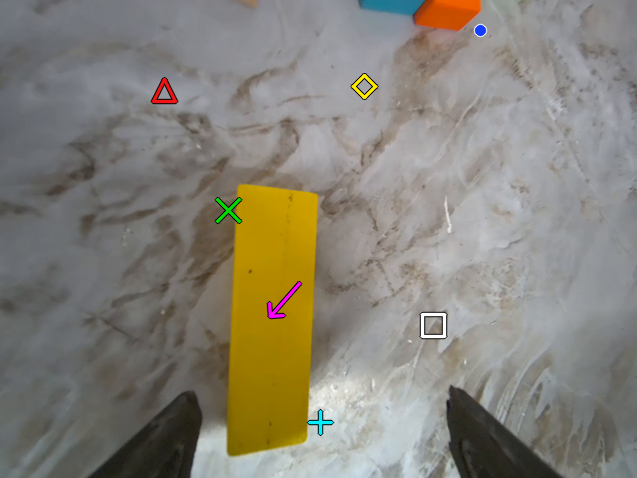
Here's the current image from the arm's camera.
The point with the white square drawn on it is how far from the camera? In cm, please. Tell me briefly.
About 13.9 cm from the camera.

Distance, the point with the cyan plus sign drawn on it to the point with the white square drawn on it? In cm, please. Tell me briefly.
Around 7.1 cm.

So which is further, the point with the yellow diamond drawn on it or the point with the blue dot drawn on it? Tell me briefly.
I think the point with the blue dot drawn on it.

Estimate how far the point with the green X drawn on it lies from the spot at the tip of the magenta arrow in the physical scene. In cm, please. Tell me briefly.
That's roughly 4.1 cm.

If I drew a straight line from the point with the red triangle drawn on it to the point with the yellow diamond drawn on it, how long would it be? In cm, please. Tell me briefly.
The distance is about 8.2 cm.

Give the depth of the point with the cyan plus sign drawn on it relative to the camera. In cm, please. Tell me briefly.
I'd estimate 11.8 cm.

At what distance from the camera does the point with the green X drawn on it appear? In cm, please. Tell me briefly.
The point with the green X drawn on it sits about 10.6 cm away.

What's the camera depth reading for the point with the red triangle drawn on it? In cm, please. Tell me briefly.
It's roughly 9.9 cm from the lens.

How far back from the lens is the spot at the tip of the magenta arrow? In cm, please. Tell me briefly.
Its depth is about 9.7 cm.

